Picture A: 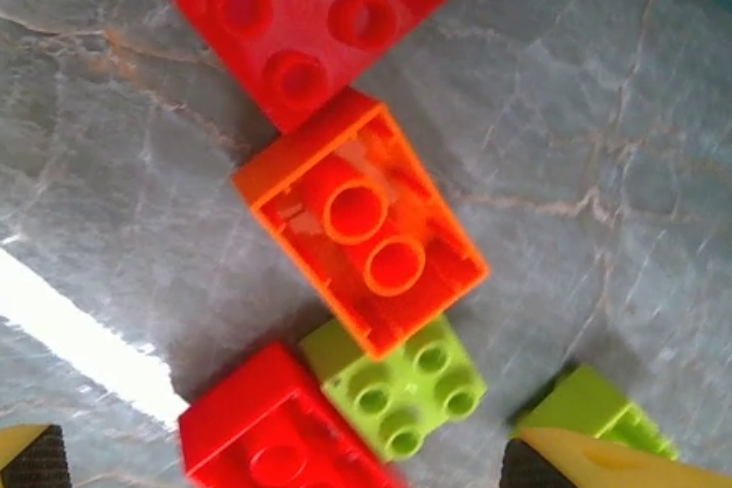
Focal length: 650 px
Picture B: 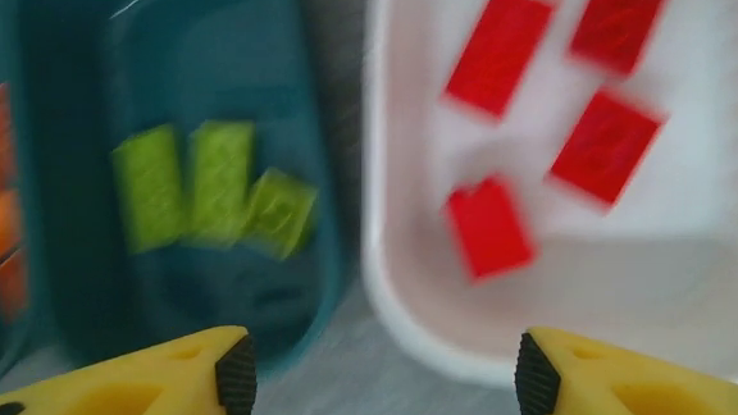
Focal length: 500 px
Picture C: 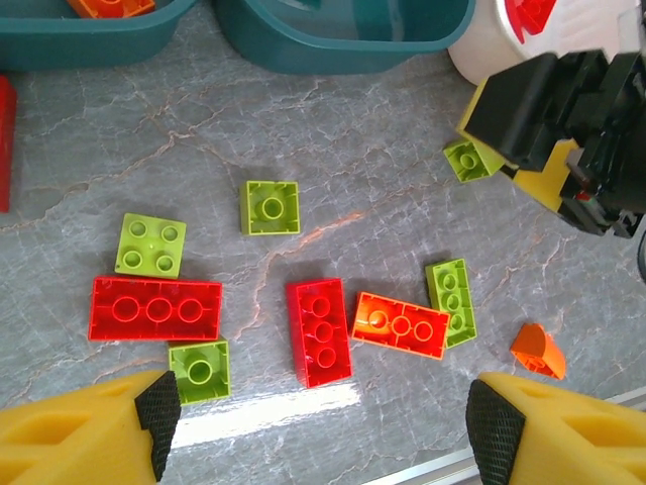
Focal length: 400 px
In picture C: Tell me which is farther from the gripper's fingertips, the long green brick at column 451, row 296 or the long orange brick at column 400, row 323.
the long green brick
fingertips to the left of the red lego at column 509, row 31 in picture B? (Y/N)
Y
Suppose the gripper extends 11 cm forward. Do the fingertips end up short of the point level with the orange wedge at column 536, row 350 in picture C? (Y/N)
Y
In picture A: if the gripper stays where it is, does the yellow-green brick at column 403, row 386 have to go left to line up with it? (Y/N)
Y
